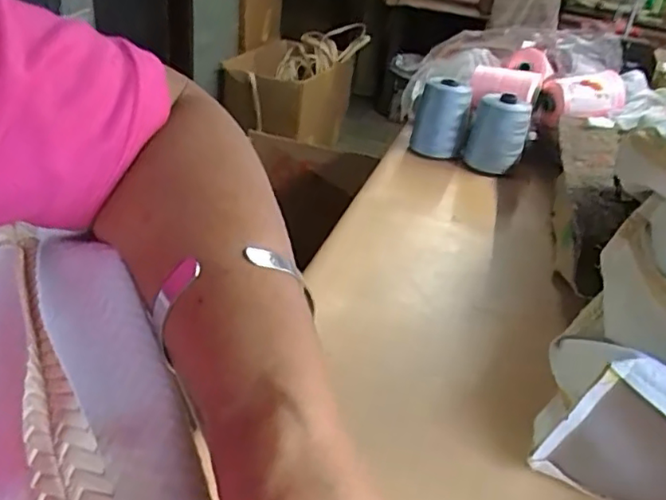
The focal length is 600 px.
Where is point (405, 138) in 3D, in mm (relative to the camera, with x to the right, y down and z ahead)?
(121, -187, 1002)

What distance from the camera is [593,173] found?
0.784 metres

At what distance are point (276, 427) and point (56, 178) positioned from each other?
0.134 m

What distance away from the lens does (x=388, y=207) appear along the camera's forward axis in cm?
79.8

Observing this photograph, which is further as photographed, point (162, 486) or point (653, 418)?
point (653, 418)

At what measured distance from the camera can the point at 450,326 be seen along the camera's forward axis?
1.950ft

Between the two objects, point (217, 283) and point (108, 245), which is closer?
point (217, 283)

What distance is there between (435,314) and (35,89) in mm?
473

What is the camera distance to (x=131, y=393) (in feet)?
0.618

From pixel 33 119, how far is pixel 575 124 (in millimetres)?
852

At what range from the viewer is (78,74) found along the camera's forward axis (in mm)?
213

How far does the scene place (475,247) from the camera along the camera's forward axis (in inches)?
28.53

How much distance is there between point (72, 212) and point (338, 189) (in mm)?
938

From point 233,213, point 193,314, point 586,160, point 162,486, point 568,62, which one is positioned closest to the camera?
point 162,486

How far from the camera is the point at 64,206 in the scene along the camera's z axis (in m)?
0.229

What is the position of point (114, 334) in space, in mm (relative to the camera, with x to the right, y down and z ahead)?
(-75, 29, 206)

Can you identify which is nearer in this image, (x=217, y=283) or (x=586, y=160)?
(x=217, y=283)

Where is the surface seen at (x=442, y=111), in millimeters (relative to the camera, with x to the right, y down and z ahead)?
(169, -214, 922)

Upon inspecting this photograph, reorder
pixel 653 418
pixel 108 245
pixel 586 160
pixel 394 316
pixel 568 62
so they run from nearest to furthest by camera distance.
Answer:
pixel 108 245 < pixel 653 418 < pixel 394 316 < pixel 586 160 < pixel 568 62

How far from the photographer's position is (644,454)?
15.44 inches

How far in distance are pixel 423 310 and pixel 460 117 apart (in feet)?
1.360

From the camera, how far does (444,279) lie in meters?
0.651

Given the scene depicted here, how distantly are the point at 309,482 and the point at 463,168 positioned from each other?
33.14 inches
